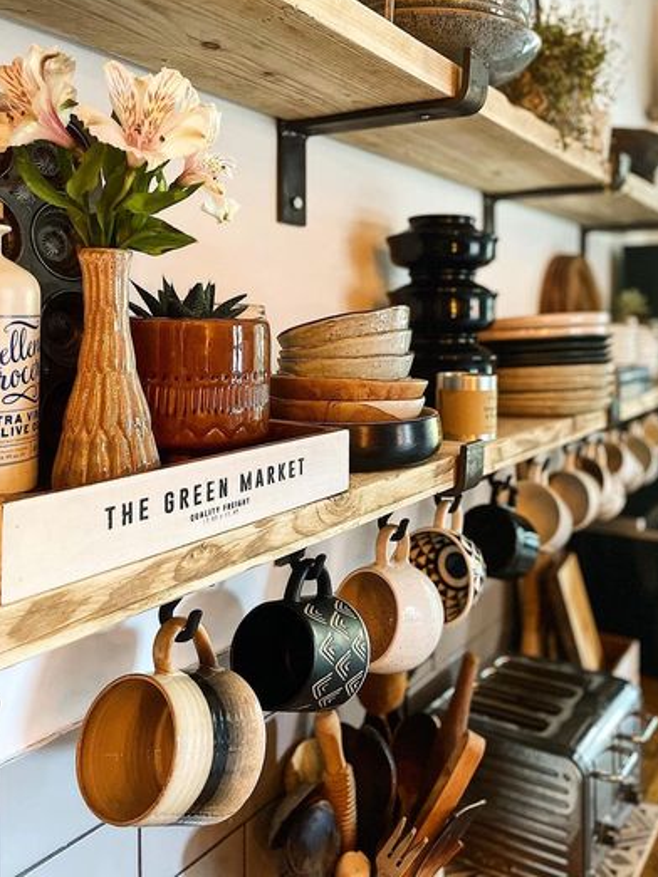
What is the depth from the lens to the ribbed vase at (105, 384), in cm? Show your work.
Edge pixels: (105, 249), (105, 481)
Actual span across the view ~ 16.3 cm
Apparent span = 481 - 249 = 232 px
Focal length ~ 820 px
Depth = focal length * actual span / apparent span = 820 * 16.3 / 232 = 57.6 cm
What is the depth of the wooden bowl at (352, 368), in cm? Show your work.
Edge pixels: (277, 373), (411, 366)
Actual span across the view ~ 13.9 cm
Apparent span = sqrt((411 - 277)**2 + (373 - 366)**2) = 134 px
Depth = focal length * actual span / apparent span = 820 * 13.9 / 134 = 85.1 cm
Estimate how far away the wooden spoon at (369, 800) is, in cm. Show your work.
Edge pixels: (356, 727), (373, 860)
Actual span across the view ~ 18.1 cm
Apparent span = sqrt((373 - 356)**2 + (860 - 727)**2) = 134 px
Depth = focal length * actual span / apparent span = 820 * 18.1 / 134 = 110.8 cm
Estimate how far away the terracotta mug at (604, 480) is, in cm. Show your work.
Edge pixels: (591, 442), (614, 518)
Actual span across the view ~ 17.2 cm
Apparent span = sqrt((614 - 591)**2 + (518 - 442)**2) = 79 px
Depth = focal length * actual span / apparent span = 820 * 17.2 / 79 = 178.5 cm
